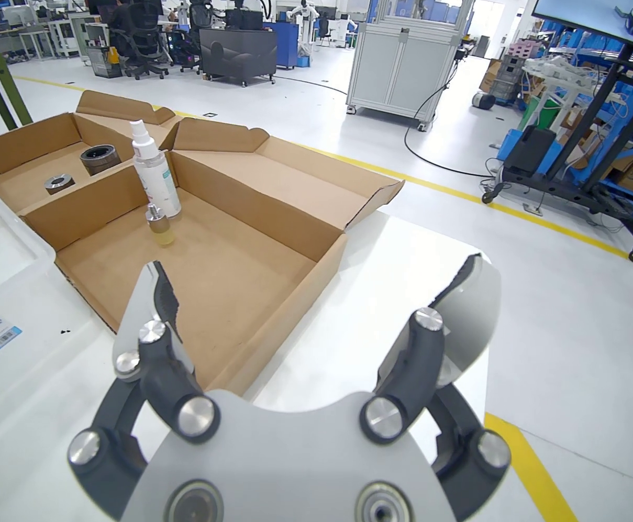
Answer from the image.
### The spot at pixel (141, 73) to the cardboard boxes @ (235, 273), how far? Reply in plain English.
~484.7cm

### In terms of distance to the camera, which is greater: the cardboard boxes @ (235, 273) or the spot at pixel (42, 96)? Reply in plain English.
The spot at pixel (42, 96) is farther.

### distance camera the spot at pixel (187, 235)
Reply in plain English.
Estimated at 34.8cm.

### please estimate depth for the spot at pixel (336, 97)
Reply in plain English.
About 323.0cm from the camera.

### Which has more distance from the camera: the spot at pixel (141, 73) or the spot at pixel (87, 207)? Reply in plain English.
The spot at pixel (141, 73) is deeper.

